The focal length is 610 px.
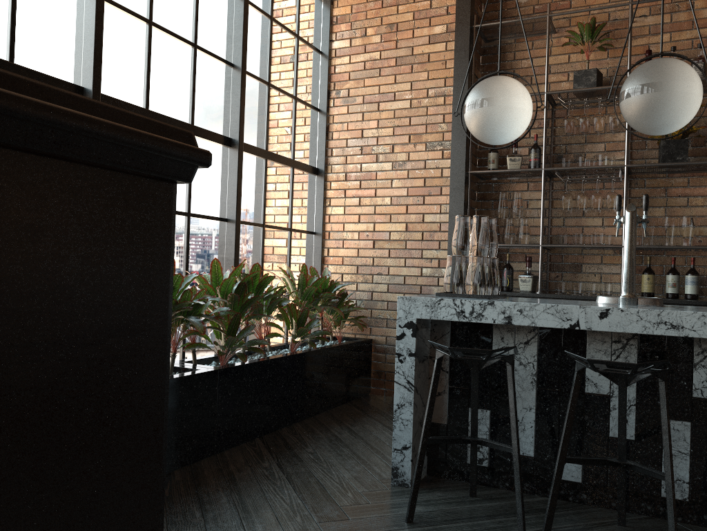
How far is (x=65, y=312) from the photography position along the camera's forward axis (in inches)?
22.0

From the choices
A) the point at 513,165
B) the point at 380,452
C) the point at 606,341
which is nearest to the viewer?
the point at 606,341

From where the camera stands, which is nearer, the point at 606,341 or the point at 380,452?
the point at 606,341

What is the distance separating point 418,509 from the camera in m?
2.62

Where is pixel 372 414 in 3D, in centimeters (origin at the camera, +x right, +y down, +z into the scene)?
(14, 106, 436)

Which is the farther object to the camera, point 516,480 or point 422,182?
point 422,182

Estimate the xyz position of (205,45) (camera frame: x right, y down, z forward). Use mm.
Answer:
(-967, -1435, 3996)

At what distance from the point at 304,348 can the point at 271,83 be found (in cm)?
203

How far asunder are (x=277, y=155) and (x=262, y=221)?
549mm

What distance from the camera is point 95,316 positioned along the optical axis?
1.93ft

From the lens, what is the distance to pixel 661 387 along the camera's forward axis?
228 centimetres

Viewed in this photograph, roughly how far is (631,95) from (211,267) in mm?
2374

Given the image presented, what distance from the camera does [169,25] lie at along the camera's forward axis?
3700 millimetres

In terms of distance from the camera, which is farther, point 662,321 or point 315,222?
point 315,222

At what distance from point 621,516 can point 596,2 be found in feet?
12.8

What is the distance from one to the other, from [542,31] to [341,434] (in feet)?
11.5

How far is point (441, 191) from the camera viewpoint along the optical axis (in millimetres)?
4883

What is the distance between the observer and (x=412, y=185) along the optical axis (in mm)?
4982

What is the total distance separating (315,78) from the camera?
5.30 metres

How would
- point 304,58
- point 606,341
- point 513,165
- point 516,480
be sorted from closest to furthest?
1. point 516,480
2. point 606,341
3. point 513,165
4. point 304,58

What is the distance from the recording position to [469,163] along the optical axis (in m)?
4.81

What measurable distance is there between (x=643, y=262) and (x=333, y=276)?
245cm

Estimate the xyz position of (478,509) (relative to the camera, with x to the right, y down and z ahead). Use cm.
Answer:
(54, 105, 264)
